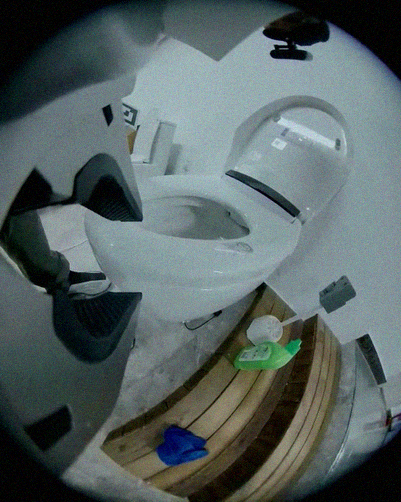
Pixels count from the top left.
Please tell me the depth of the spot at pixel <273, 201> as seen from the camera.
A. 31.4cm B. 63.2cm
A
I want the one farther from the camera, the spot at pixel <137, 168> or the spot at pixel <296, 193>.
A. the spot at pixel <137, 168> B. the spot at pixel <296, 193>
A
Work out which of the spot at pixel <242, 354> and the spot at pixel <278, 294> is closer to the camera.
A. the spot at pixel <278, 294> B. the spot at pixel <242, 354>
B
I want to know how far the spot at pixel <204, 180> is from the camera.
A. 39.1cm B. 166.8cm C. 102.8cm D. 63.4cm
A
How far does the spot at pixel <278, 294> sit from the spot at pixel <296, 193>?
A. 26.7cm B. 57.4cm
B
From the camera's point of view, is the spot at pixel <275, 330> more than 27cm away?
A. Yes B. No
A
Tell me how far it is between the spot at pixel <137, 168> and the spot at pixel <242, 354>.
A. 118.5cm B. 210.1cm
A
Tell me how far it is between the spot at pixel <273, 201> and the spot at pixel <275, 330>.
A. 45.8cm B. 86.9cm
A
